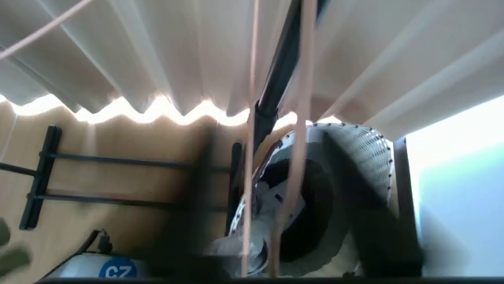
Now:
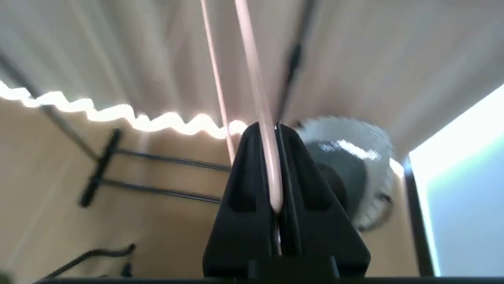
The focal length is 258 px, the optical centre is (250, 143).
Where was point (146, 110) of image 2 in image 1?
[85, 101]
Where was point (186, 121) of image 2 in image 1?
[140, 109]
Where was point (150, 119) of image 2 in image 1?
[92, 112]
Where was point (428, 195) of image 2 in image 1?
[422, 184]
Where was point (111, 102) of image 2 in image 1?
[31, 97]
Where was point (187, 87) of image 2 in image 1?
[131, 77]
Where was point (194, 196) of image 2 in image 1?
[161, 203]
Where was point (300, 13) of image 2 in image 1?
out of view
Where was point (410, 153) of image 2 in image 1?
[404, 136]
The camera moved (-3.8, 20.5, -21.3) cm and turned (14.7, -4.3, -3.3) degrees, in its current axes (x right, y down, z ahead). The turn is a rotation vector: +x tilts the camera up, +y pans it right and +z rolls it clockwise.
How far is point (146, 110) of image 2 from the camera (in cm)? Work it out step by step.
In image 1: (85, 101)
Lens distortion: small
Without the rotation = (85, 101) rotated by (-14.7, 4.3, 3.3) degrees = (114, 160)
Parallax in y = 160 - 110 = 50 px
Pixels from centre = 160 - 143 = 17 px
Depth = (focal length * move down - pixels from centre * move ahead) / parallax = (258 * 20.5 - 17 * (-21.3)) / 50 = (5289 - (-362.1)) / 50 = 5651.1 / 50 = 113.0 cm
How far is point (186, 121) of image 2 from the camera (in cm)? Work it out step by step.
In image 1: (140, 109)
Lens distortion: small
Without the rotation = (140, 109) rotated by (-14.7, 4.3, 3.3) degrees = (163, 170)
Parallax in y = 170 - 121 = 49 px
Pixels from centre = 170 - 143 = 27 px
Depth = (focal length * move down - pixels from centre * move ahead) / parallax = (258 * 20.5 - 27 * (-21.3)) / 49 = (5289 - (-575.1)) / 49 = 5864.1 / 49 = 119.7 cm
